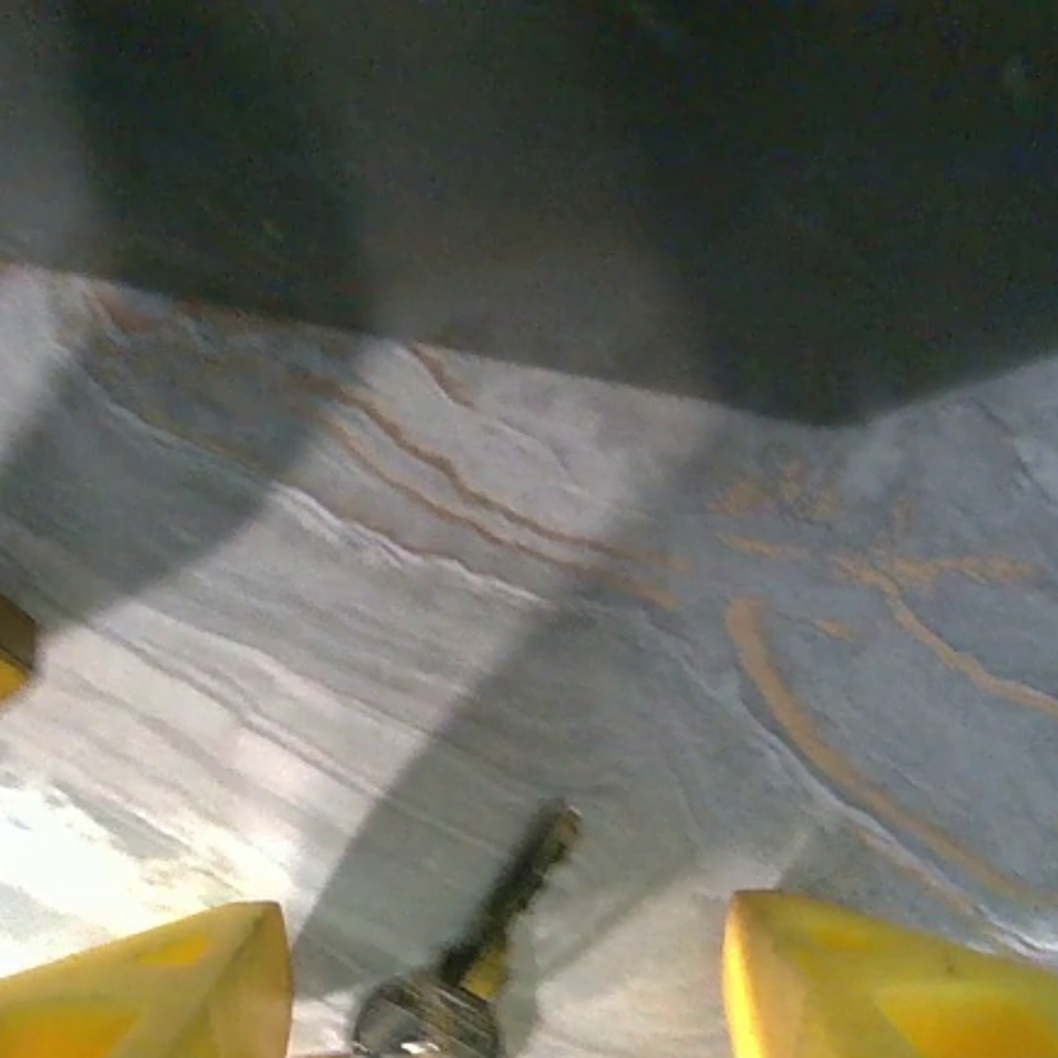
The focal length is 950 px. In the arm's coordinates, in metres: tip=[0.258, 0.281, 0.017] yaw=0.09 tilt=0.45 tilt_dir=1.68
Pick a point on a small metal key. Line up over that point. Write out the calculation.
Small metal key: at (456, 993)
Spot straight below the gripper: (510, 937)
Error right in the picture ≈ -0.006 m
Error up in the picture ≈ -0.006 m
Picture right, in the arm's axes = (cos(yaw), sin(yaw)) = (cos(0.09), sin(0.09)) = (0.996, 0.090)
Picture up, in the arm's axes = (-sin(yaw), cos(yaw)) = (-0.090, 0.996)
Move = error right × picture right + error up × picture up = -0.006 × (0.996, 0.090) + (-0.006) × (-0.090, 0.996) = (-0.005, -0.007) m
Target = tip + move = (0.258, 0.281) + (-0.005, -0.007) = (0.253, 0.274) m
Distance to move = √((-0.005)² + (-0.007)²) = 0.009 m
Lined up before moving (within 0.02 m)? 0.009 < 0.02, so yes
